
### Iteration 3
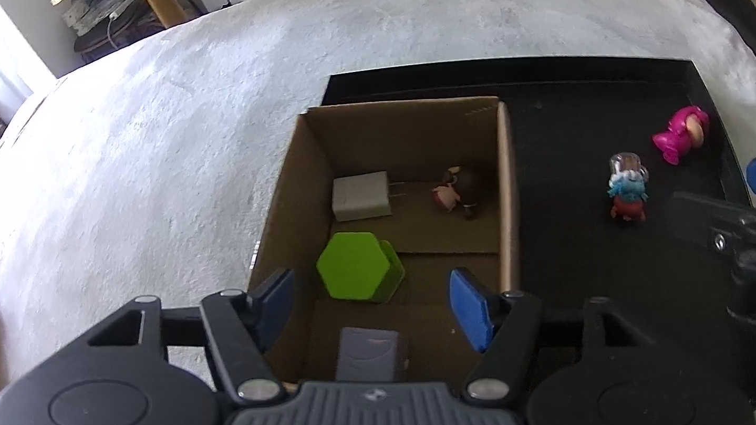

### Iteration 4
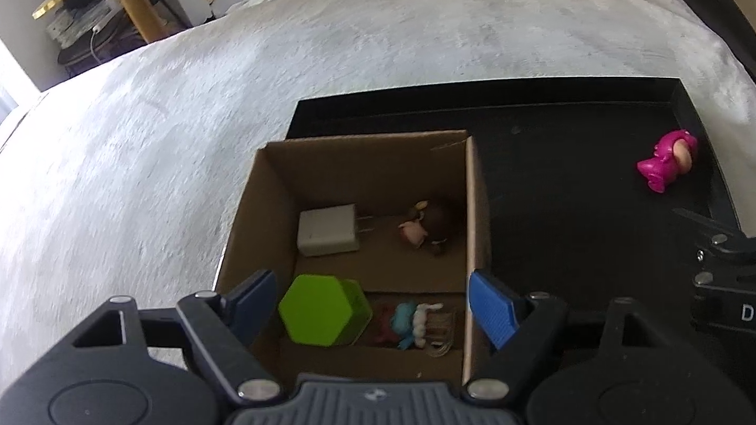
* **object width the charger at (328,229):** 5 centimeters
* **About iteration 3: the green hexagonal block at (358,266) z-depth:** 24 centimeters
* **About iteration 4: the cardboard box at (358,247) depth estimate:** 29 centimeters
